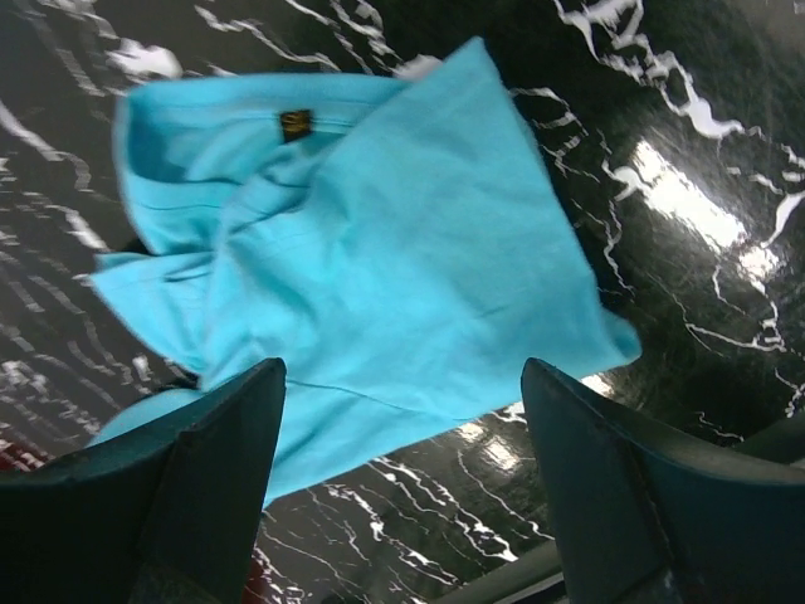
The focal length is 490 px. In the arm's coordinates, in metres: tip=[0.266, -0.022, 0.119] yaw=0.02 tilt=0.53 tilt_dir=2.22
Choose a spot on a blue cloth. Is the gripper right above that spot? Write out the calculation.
Blue cloth: at (393, 251)
Going straight down, the gripper lands at: (468, 268)
Error right in the image ≈ -0.037 m
Error up in the image ≈ 0.005 m
Image right, in the arm's axes = (cos(yaw), sin(yaw)) = (cos(0.02), sin(0.02)) = (1.000, 0.020)
Image up, in the arm's axes = (-sin(yaw), cos(yaw)) = (-0.020, 1.000)
Move = error right × image right + error up × image up = -0.037 × (1.000, 0.020) + 0.005 × (-0.020, 1.000) = (-0.037, 0.004) m
Target = tip + move = (0.266, -0.022) + (-0.037, 0.004) = (0.229, -0.018) m
Length of the move = √((-0.037)² + 0.004²) = 0.037 m
Lined up (within 0.02 m)? 0.037 ≥ 0.02, so no
